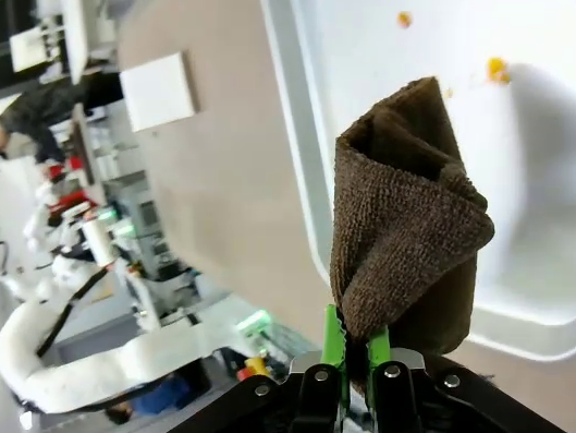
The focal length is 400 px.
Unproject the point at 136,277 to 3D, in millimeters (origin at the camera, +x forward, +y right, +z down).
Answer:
(2431, -979, 397)

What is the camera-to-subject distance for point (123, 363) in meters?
0.834

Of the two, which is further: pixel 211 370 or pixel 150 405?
pixel 211 370

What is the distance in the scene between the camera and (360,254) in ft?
0.411

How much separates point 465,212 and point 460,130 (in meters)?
0.185

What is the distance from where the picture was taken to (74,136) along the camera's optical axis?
82.99 inches

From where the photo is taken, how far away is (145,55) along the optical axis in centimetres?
76.8

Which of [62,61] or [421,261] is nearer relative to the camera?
[421,261]

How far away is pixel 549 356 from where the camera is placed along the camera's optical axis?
228 millimetres

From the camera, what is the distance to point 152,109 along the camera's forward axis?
0.622 metres

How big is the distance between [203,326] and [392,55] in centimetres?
81.8

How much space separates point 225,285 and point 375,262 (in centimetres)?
69.5

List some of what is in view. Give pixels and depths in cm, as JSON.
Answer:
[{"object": "tray", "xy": [436, 50], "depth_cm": 25.8}, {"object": "folded cloth", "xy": [408, 237], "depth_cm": 11.4}]

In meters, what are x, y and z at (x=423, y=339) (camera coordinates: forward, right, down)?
(0.138, 0.051, 0.046)

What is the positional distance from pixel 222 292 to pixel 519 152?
7.957 feet

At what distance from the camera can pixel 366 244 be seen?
0.123 m

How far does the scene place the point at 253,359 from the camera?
3.607 feet

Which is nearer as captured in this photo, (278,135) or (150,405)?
(278,135)
